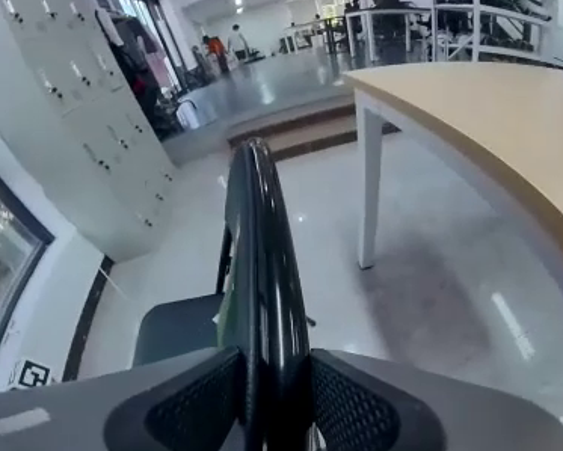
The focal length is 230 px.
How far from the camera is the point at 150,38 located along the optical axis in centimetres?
188.4

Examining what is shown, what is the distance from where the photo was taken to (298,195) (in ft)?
4.644

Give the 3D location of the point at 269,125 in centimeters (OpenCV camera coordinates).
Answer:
(-10.2, -86.3, 188.6)

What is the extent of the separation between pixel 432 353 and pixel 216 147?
2.349 metres

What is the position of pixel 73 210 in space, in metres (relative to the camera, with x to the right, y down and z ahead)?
(-1.241, -0.103, 1.072)

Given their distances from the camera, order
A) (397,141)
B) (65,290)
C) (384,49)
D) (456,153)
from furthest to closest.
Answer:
(384,49)
(397,141)
(65,290)
(456,153)

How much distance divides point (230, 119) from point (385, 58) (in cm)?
259.3

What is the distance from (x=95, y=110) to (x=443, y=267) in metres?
1.946

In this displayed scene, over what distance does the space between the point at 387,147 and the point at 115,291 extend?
6.965 feet

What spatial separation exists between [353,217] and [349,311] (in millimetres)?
522

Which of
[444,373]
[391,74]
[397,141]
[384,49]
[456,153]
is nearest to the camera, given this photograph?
[456,153]

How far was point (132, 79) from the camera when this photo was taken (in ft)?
5.815

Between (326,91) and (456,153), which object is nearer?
(456,153)

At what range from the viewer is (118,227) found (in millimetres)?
1222

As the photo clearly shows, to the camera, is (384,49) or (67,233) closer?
(67,233)

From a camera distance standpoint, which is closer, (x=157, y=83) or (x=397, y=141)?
(x=397, y=141)

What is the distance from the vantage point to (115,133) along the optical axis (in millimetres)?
1171

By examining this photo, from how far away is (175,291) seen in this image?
1.112 meters

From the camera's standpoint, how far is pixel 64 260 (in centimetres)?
104.1

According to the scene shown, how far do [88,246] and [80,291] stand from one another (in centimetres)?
31.6

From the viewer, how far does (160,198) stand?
1.559 meters

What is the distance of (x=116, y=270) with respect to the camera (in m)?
1.355

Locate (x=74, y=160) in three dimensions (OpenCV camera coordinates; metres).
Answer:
(-1.058, -0.346, 0.907)
